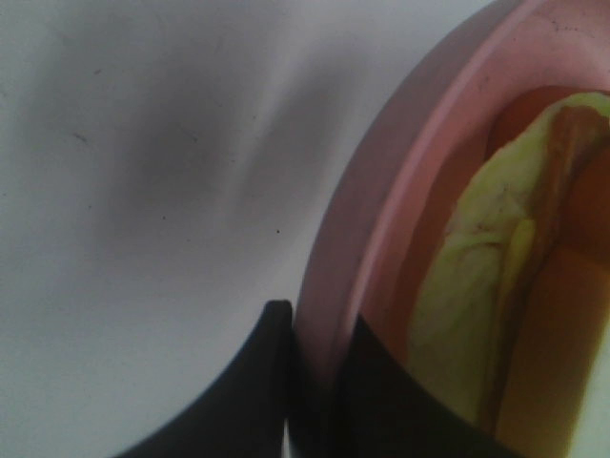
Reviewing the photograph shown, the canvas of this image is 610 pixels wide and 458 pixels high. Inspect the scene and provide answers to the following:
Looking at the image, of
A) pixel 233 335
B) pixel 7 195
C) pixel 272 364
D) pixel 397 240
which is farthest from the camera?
pixel 233 335

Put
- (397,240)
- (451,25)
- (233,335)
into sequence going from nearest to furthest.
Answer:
(397,240), (233,335), (451,25)

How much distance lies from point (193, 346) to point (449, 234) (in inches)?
5.74

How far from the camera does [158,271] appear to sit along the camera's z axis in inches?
8.26

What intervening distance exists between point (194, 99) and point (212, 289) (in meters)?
0.088

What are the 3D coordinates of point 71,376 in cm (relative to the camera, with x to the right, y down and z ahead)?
(-9.5, 6.8, 19.6)

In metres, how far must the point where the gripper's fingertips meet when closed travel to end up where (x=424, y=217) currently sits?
0.044

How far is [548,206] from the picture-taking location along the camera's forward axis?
12.7 cm

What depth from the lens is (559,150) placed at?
0.129 metres

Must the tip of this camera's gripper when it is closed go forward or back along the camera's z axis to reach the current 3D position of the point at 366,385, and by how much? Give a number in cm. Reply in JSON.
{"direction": "back", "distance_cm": 4.2}

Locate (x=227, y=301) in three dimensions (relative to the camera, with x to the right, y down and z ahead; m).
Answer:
(-0.038, 0.044, 0.232)

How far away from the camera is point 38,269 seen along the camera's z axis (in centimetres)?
18.3

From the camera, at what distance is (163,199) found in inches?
8.11

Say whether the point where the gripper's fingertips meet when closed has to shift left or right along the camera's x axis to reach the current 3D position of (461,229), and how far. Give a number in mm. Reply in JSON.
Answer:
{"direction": "right", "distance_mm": 42}

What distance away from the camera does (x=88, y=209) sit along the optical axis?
189 millimetres

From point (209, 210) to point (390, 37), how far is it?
5.54 inches

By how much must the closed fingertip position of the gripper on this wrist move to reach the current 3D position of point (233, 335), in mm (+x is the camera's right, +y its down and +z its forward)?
(-35, 31, 117)

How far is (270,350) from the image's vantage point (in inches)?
3.54

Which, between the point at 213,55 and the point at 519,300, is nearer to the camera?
the point at 519,300

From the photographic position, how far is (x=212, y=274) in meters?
0.225

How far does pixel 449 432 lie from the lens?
65 mm

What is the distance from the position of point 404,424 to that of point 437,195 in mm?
74

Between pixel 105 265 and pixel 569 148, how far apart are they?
0.564 ft

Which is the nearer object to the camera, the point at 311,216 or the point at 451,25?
the point at 311,216

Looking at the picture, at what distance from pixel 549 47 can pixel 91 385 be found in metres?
0.208

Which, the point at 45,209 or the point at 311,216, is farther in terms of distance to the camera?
the point at 311,216

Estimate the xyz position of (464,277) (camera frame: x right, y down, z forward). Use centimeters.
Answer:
(4.3, 1.8, 12.7)
